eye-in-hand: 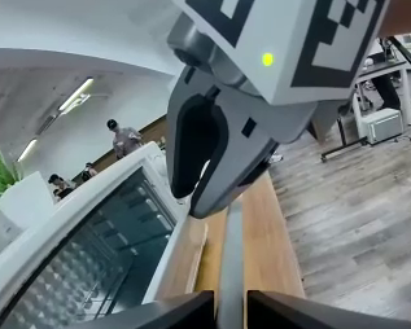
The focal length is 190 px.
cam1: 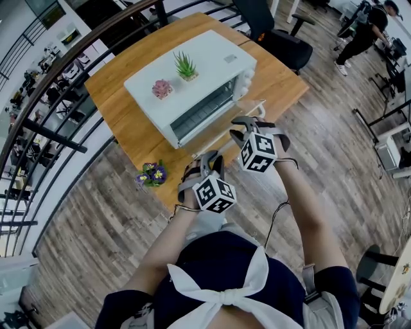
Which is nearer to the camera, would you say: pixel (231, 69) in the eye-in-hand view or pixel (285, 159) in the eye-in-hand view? pixel (231, 69) in the eye-in-hand view
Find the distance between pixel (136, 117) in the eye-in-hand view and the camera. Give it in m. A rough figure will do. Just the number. 5.2
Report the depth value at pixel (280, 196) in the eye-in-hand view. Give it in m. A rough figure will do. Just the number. 1.8
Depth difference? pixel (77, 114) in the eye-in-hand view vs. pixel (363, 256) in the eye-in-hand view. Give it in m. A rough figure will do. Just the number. 4.1
